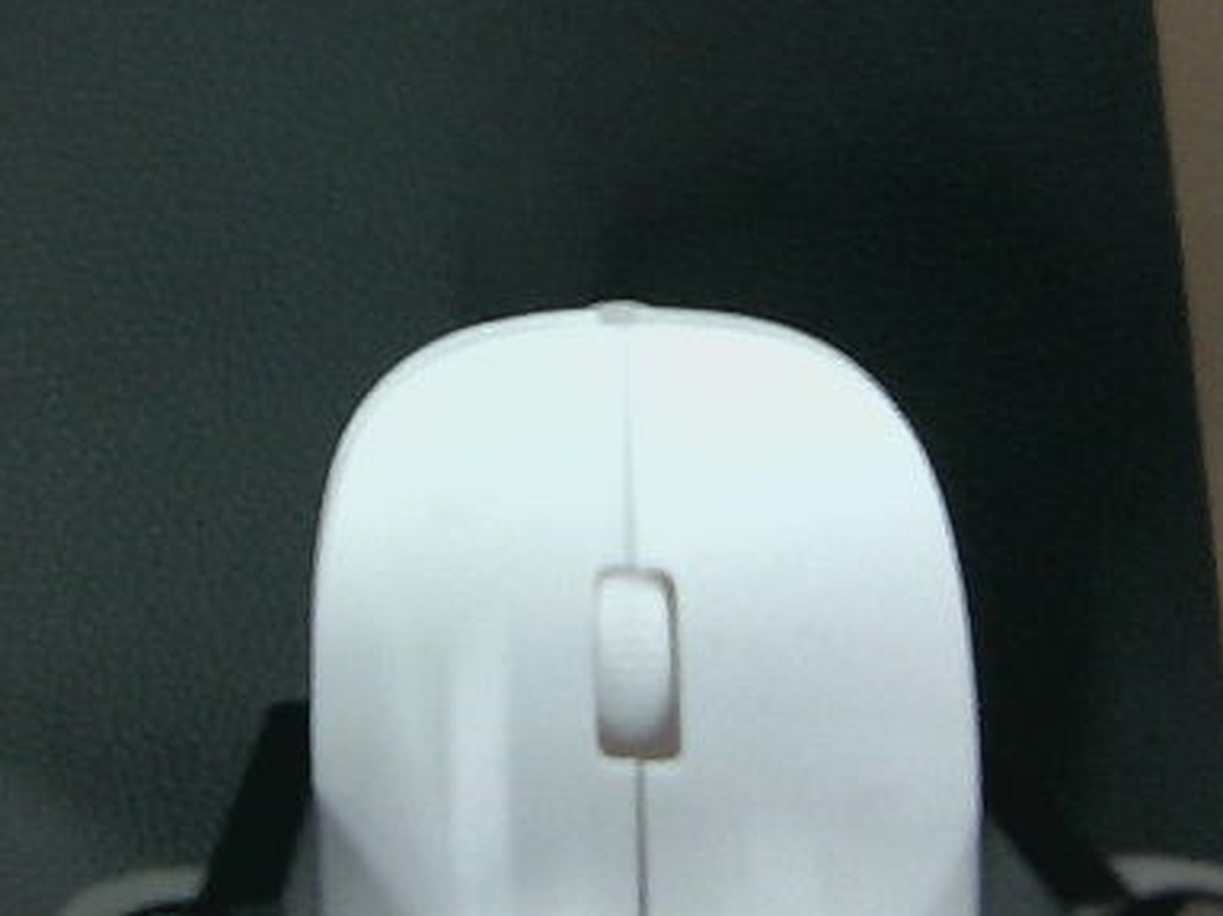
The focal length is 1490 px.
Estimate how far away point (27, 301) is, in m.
0.178
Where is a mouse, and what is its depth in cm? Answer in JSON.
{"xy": [646, 678], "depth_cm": 12.8}
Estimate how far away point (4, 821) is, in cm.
18.3
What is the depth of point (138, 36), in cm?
17.5
